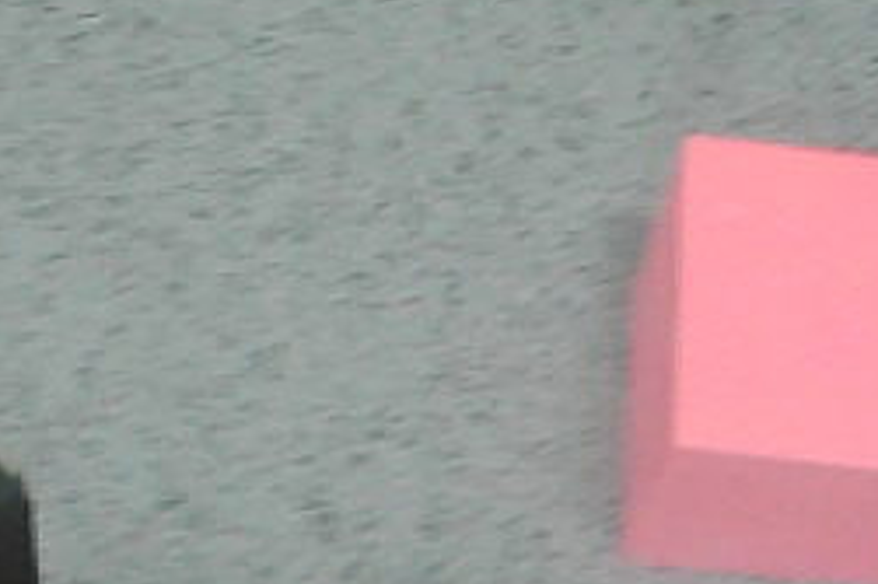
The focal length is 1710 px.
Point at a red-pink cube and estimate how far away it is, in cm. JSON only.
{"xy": [827, 403], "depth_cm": 28.8}
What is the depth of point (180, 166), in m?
0.359
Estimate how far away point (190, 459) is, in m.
0.327
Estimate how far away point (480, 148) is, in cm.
37.3
